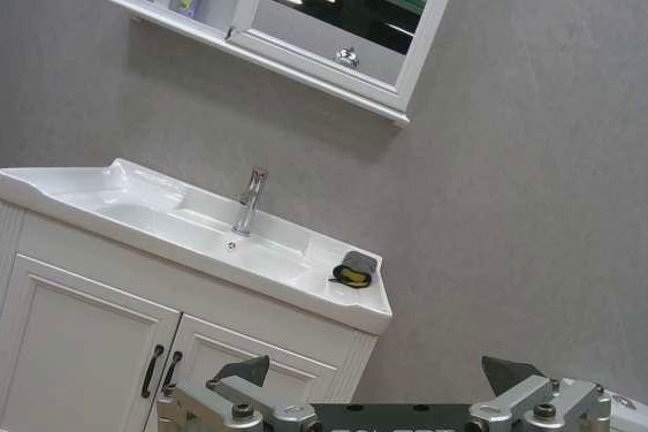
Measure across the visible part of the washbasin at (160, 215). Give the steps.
True size: about 78.6 cm
Endpoints: (31, 168), (386, 297)
Size in pixels = sqrt((386 - 31)^2 + (297 - 168)^2) = 378 px
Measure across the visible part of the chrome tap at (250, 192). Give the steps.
True size: about 18.2 cm
Endpoints: (238, 233), (257, 169)
Size in pixels = sqrt((257 - 238)^2 + (233 - 169)^2) = 67 px
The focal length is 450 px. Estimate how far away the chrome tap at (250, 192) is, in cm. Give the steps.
Depth = focal length * true size / size in pixels = 450 * 18.2 / 67 = 122.2 cm
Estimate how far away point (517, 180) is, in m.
1.245
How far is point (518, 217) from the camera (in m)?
1.268
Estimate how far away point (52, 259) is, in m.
0.824
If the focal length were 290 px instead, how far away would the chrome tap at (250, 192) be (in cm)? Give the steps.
Depth = focal length * true size / size in pixels = 290 * 18.2 / 67 = 78.8 cm
